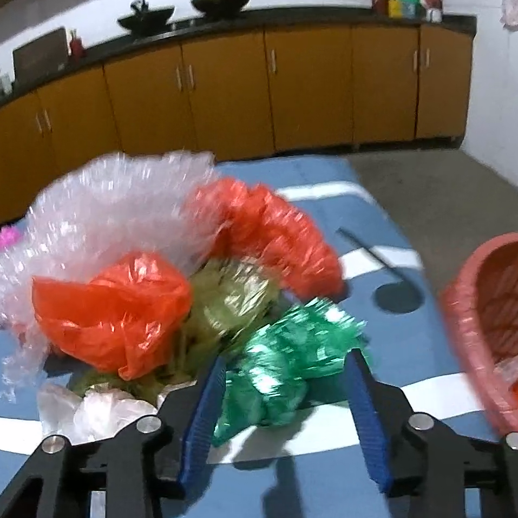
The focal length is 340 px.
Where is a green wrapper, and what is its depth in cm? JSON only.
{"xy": [308, 342], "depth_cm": 17.5}
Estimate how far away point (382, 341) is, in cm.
20.8
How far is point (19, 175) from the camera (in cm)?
131.9
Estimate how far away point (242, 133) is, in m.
1.51
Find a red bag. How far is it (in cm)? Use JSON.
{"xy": [119, 320], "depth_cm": 13.9}
